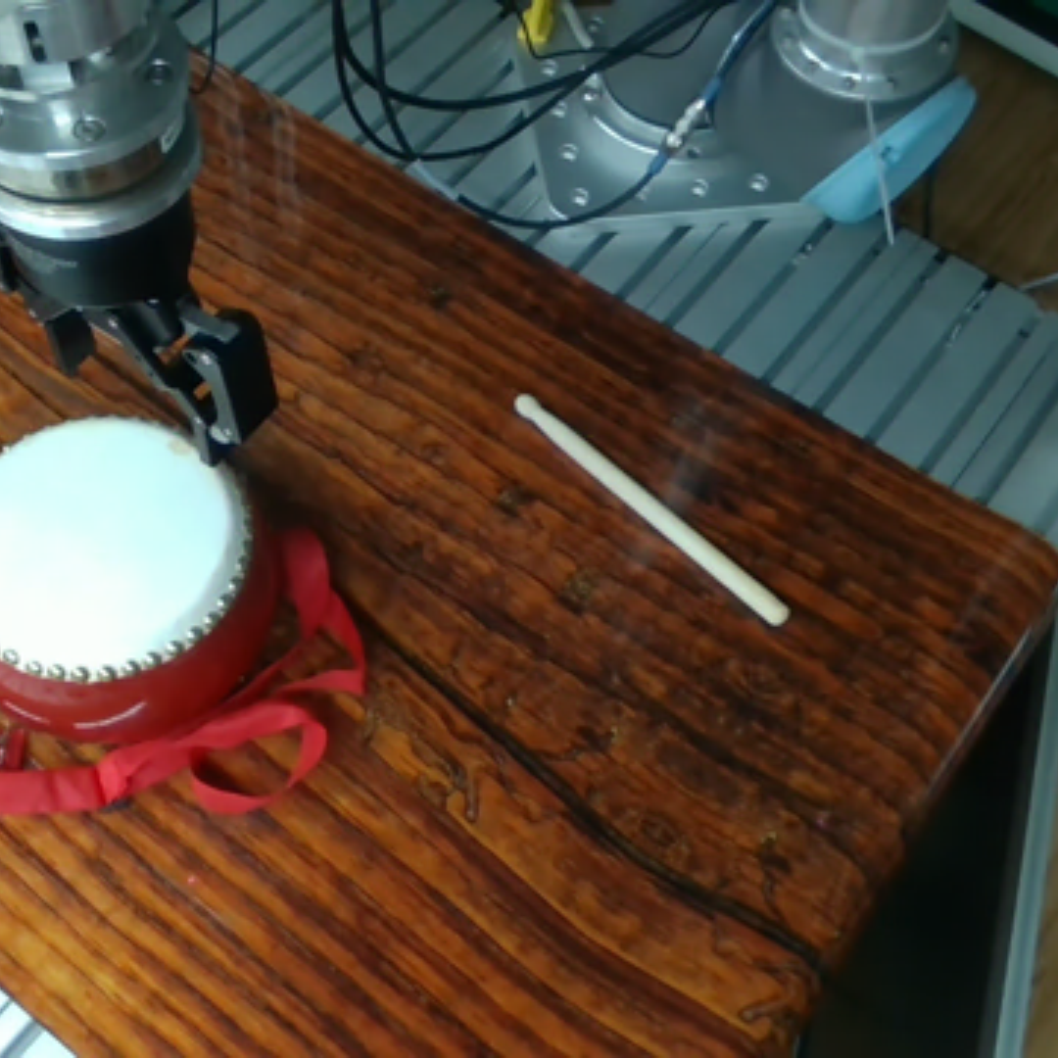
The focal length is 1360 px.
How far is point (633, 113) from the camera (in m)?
0.997
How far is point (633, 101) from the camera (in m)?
0.989
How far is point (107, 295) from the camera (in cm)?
52.8
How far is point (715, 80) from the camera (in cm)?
91.3
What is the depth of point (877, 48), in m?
0.800
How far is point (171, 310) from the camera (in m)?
0.555
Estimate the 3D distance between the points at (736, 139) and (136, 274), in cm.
55.0
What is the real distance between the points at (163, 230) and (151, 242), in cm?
0.7
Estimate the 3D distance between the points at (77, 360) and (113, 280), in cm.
14.8
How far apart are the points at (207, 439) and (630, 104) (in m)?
0.532
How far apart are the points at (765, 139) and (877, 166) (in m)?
0.081
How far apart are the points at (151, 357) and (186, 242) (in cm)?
5.6
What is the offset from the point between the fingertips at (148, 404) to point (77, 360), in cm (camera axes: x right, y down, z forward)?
-3.6, -2.2, 1.0
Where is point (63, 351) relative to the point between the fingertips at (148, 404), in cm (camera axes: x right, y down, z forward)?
-4.0, -2.5, -0.4
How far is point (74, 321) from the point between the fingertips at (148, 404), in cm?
5.1
